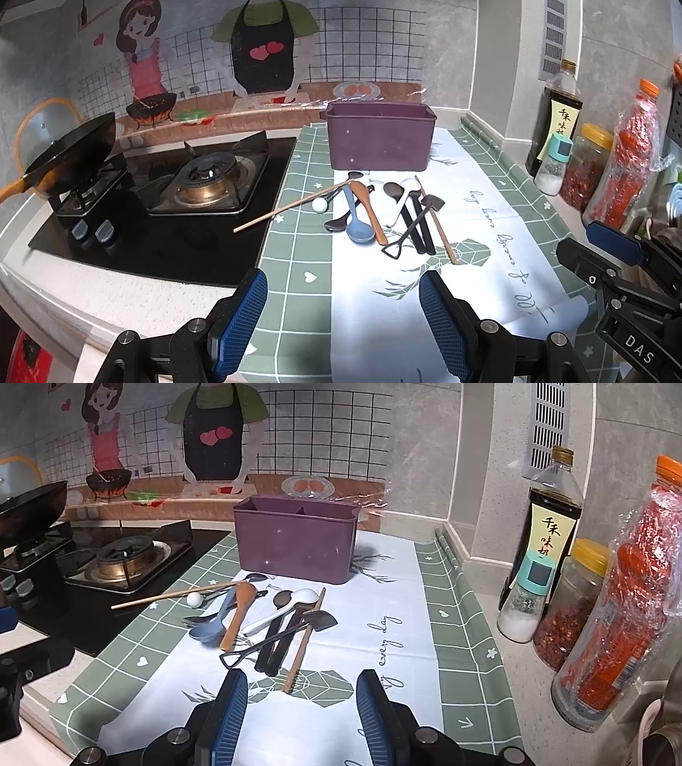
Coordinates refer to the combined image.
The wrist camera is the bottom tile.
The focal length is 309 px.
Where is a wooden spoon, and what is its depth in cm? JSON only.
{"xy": [237, 615], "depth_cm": 38.9}
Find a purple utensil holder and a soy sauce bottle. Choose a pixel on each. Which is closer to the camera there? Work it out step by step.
Purple utensil holder: pixel (297, 540), depth: about 44.8 cm
Soy sauce bottle: pixel (548, 529), depth: about 30.8 cm
Compare the depths: 30.8 < 44.8
Closer: soy sauce bottle
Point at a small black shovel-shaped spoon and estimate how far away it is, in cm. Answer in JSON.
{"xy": [274, 636], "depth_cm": 35.4}
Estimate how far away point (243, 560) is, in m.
0.51
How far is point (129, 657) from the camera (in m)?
0.32
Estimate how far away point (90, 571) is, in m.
0.49
